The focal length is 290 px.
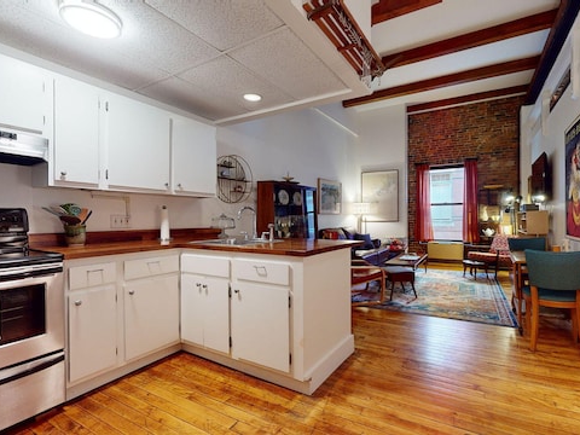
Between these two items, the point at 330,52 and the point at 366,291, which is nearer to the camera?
the point at 330,52

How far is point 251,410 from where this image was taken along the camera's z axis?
1.80m

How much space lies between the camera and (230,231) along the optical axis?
383 centimetres

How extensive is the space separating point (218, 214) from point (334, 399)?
247 centimetres

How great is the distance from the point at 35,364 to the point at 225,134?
2.78 m

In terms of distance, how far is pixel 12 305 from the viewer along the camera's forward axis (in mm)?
1809

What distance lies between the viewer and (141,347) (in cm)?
231

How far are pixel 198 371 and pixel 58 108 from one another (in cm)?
212

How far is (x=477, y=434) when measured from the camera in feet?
4.70

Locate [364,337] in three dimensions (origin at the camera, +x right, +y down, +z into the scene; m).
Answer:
(0.74, 1.17, 2.74)

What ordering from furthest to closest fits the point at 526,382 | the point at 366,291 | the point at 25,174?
the point at 366,291 → the point at 25,174 → the point at 526,382

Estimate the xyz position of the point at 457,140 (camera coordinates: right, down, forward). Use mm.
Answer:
(4159, -1900, 6644)

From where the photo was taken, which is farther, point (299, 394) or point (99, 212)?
point (99, 212)

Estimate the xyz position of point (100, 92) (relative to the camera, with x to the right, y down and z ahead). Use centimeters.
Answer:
(-140, -94, 235)

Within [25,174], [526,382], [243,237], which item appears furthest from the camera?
[243,237]

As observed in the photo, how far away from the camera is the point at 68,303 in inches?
78.2

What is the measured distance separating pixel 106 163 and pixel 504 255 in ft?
20.4

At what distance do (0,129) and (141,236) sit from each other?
124 centimetres

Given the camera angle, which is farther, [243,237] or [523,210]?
[523,210]

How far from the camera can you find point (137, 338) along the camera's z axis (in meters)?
2.29

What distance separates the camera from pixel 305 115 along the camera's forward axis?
557cm

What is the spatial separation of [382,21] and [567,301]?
12.0ft

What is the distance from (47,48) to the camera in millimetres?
2151
